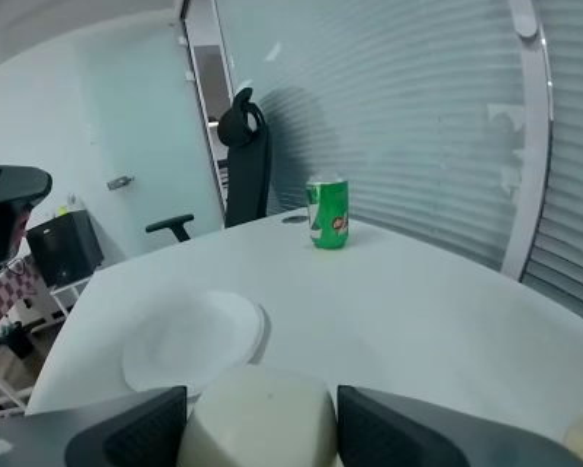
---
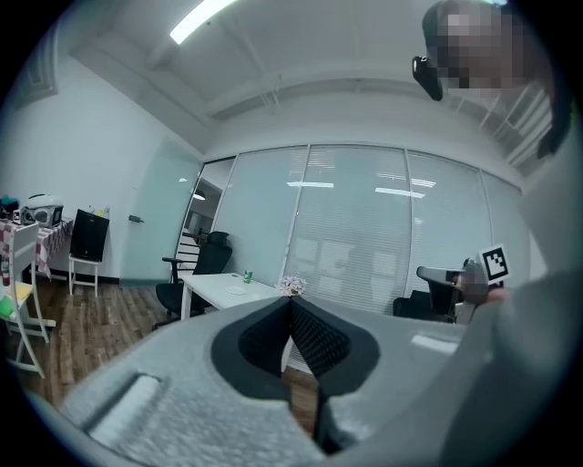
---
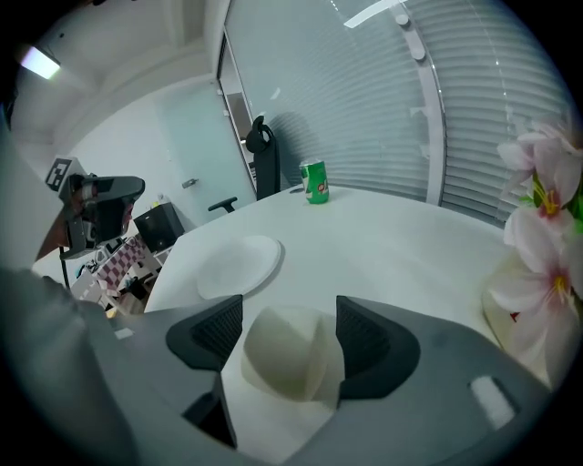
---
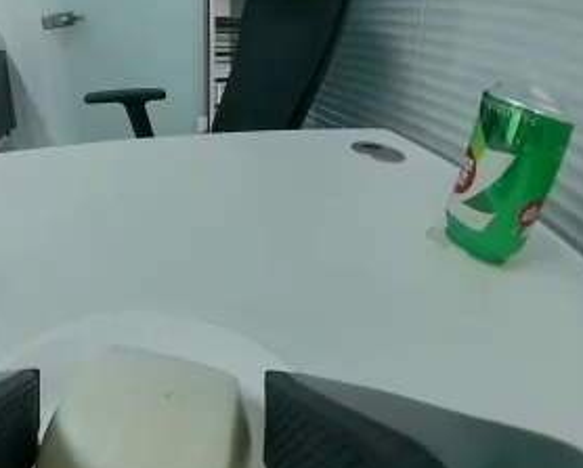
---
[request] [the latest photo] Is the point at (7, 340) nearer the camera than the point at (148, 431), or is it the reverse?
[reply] point at (148, 431)
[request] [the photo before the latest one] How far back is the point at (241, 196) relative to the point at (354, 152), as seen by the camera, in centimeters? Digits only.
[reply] 155.3
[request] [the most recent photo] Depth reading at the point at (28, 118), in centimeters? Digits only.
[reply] 132.1
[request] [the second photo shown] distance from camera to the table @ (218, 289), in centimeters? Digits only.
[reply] 83.7
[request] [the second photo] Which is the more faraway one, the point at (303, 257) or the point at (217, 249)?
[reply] point at (217, 249)
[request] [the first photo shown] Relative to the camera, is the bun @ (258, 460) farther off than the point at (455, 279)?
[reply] no
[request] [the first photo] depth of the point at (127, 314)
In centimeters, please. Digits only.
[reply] 24.7
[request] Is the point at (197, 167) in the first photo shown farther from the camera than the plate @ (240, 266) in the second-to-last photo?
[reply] yes
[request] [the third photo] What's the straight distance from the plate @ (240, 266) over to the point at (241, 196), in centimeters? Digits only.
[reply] 195.0
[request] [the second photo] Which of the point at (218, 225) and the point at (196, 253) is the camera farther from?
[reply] point at (196, 253)
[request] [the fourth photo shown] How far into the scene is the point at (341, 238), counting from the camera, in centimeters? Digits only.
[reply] 24.2
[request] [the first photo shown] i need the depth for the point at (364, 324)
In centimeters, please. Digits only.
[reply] 20.3
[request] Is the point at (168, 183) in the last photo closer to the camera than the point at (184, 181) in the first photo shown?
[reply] yes
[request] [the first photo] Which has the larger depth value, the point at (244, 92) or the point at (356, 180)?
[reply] point at (244, 92)
